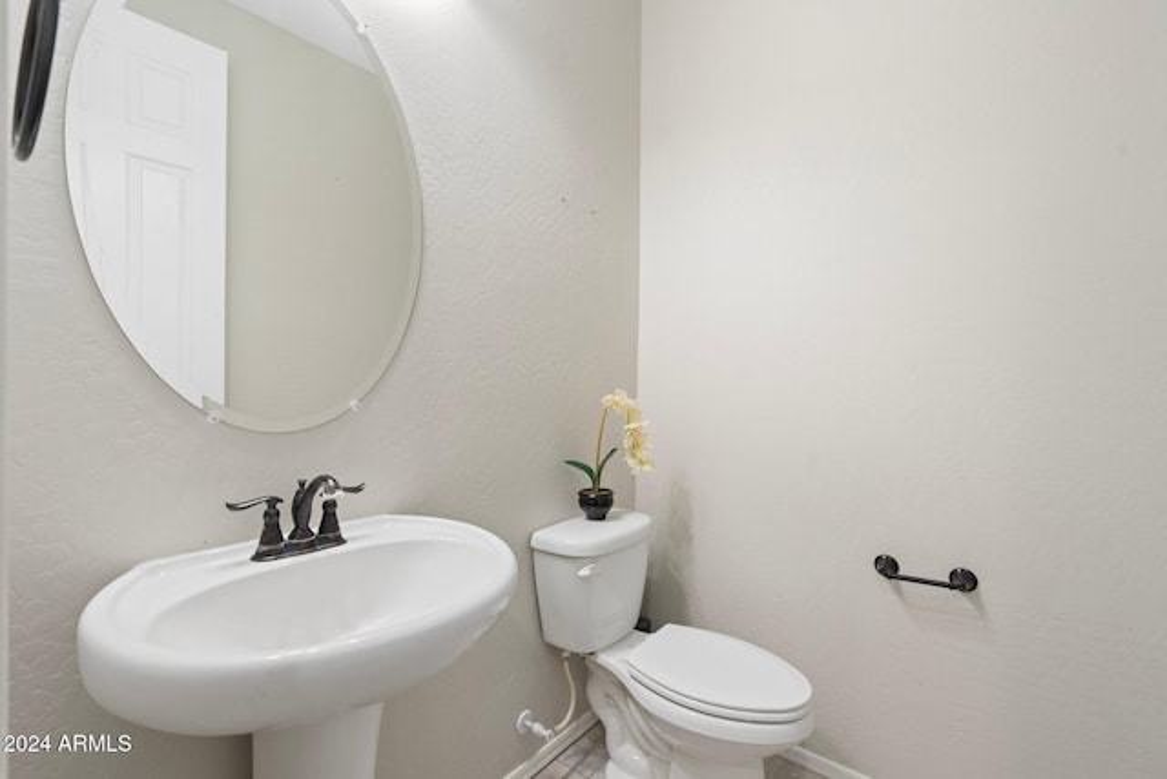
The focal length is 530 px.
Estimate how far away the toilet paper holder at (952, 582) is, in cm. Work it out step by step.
Edge pixels: (873, 564), (979, 583)
Real size ≈ 25.0 cm
Size in the image = √((979 - 873)² + (583 - 564)²) = 108 px
Distance = focal length · real size / size in the image = 530 · 25.0 / 108 = 122.7 cm
